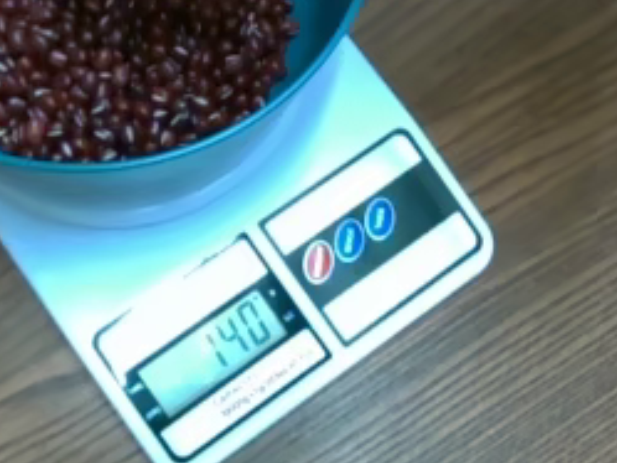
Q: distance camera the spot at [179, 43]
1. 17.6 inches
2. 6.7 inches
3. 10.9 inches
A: 3
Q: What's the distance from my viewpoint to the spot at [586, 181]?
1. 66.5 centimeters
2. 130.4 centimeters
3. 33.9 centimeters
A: 3
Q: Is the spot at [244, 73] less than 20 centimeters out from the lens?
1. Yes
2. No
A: 2
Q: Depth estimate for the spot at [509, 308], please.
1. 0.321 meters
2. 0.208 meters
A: 1
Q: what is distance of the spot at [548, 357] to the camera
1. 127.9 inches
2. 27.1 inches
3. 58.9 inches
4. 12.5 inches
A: 4
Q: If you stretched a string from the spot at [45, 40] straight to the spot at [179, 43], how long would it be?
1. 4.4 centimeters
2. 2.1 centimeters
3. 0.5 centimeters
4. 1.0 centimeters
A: 1
